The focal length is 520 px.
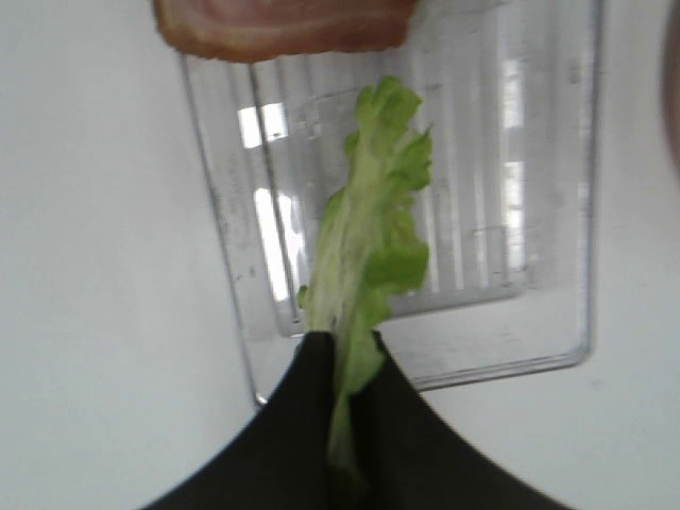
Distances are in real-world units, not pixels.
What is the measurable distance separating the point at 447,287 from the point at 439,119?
7.7cm

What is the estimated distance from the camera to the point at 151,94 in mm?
213

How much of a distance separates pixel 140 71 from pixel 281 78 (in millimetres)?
55

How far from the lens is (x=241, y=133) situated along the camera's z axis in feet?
0.719

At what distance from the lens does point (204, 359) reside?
0.250 m

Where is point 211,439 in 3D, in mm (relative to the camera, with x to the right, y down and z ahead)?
(-63, 104, 263)

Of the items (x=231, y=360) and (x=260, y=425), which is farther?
(x=231, y=360)

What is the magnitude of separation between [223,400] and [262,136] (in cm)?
13.0

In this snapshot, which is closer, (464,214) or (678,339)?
(464,214)

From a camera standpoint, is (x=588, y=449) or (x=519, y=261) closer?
(x=519, y=261)

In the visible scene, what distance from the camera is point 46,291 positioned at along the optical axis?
23.7 centimetres

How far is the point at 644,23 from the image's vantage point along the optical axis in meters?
0.210

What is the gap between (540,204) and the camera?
234mm

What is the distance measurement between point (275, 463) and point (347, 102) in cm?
17.0

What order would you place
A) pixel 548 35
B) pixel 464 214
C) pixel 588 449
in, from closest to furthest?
pixel 548 35, pixel 464 214, pixel 588 449

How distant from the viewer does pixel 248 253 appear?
0.773 feet

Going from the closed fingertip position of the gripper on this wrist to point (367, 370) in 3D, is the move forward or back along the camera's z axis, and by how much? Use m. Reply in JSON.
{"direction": "back", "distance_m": 0.024}

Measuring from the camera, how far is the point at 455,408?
26.5 cm

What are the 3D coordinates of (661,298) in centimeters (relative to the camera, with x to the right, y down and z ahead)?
(15.3, 3.1, 25.1)

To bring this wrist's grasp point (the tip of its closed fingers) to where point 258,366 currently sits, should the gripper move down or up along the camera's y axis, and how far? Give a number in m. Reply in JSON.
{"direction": "down", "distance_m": 0.033}

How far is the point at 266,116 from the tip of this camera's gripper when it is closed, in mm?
128

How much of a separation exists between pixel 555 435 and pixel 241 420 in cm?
16.0

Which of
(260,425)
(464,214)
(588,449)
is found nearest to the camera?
(260,425)

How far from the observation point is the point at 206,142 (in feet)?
0.721

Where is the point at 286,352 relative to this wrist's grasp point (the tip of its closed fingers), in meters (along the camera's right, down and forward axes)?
(-0.025, 0.026, 0.130)

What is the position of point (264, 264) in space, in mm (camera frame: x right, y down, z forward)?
(-33, 15, 237)

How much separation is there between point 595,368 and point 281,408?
0.743 feet
